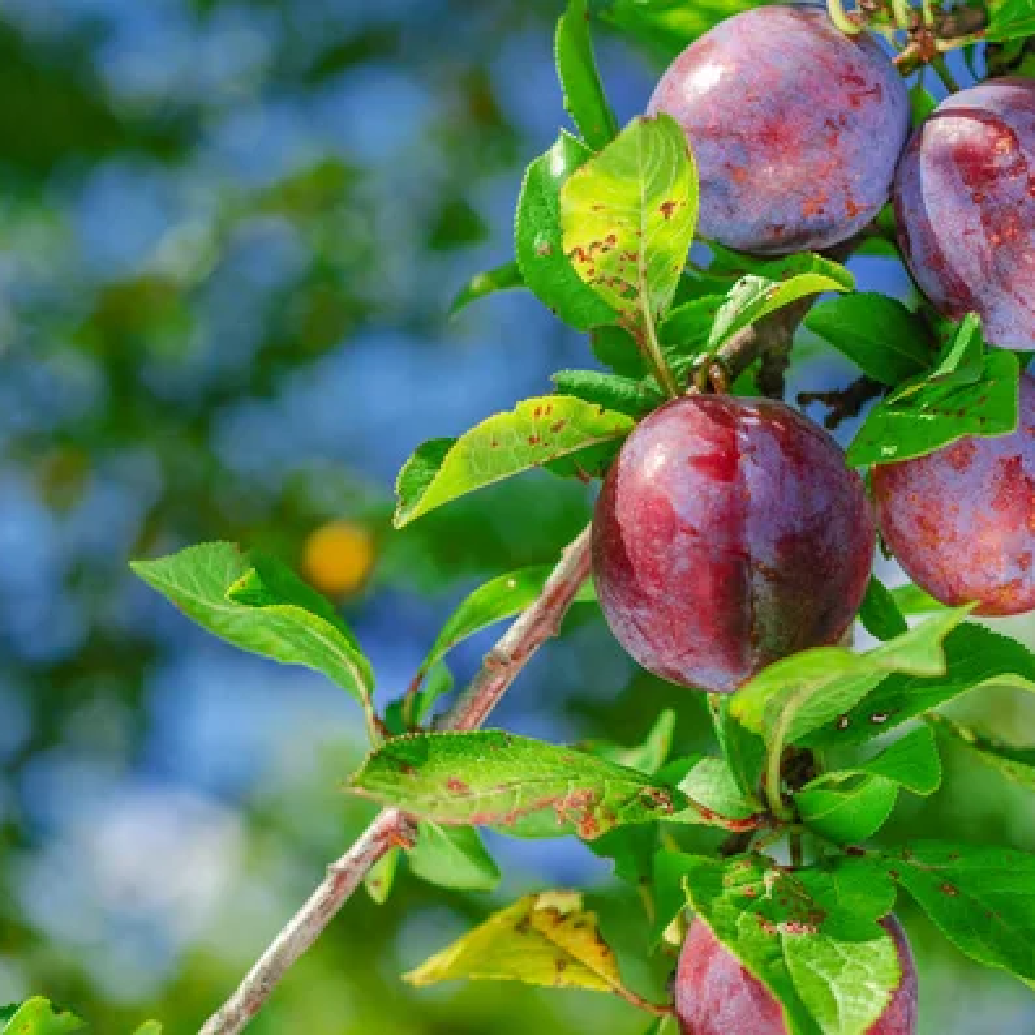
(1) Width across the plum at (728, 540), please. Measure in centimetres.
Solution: 4.4 centimetres.
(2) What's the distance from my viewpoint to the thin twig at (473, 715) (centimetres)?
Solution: 43.9 centimetres.
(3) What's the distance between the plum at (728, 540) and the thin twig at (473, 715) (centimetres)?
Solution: 7.9 centimetres.
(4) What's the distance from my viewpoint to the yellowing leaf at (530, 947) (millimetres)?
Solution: 464 millimetres.
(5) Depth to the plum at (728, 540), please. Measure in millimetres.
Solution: 383 millimetres.
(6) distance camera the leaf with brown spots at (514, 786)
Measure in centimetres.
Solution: 37.7 centimetres.
